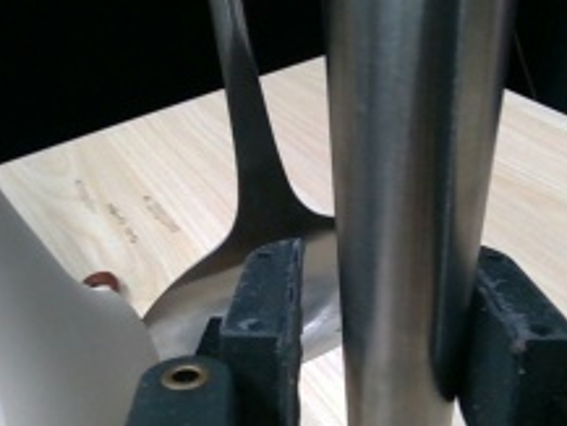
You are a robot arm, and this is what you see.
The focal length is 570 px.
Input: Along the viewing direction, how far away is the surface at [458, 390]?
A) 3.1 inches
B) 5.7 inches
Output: A
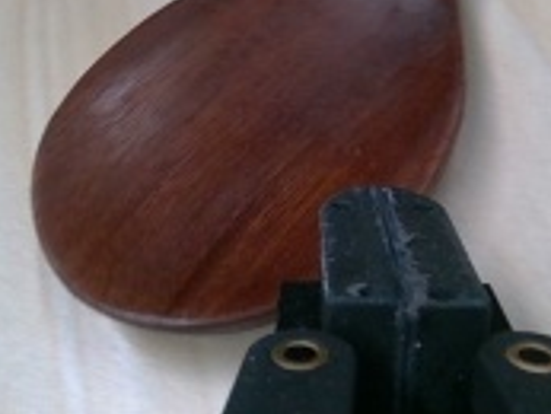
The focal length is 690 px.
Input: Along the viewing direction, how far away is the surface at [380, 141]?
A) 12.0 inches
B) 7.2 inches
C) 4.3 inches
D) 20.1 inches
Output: C
